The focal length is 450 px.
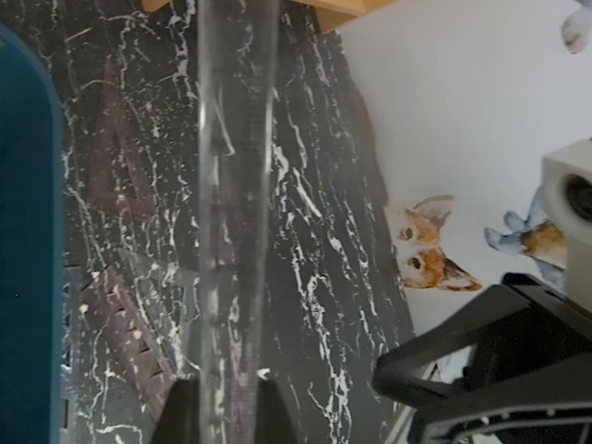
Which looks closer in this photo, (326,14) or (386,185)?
(326,14)

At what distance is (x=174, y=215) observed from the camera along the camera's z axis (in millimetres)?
381

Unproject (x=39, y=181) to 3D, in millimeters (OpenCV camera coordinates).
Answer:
(-143, -21, 233)

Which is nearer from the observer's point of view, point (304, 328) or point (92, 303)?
point (92, 303)

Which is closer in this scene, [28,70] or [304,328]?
[28,70]

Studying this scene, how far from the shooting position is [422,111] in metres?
0.746

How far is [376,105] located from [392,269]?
0.251 m

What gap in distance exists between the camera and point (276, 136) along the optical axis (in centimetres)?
52.9

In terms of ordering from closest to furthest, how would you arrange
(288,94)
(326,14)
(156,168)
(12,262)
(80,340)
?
1. (12,262)
2. (80,340)
3. (156,168)
4. (288,94)
5. (326,14)

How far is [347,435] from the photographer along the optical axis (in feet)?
1.889

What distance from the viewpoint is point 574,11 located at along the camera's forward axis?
635 mm

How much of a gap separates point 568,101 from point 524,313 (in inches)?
20.98

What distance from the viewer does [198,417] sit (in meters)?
0.084

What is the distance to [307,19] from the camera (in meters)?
0.640

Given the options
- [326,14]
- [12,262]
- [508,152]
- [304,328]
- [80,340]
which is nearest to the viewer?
[12,262]

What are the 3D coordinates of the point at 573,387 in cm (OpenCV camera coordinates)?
(10.6, 5.8, 20.8)

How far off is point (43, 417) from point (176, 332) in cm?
15.7

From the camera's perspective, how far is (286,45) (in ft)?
1.901

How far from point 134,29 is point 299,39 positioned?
29.3 cm

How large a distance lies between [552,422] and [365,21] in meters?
0.650

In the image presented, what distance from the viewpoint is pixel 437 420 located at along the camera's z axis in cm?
21.0

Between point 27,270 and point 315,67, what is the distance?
0.499 m

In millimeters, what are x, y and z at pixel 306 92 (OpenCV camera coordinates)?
(11, -166, 604)
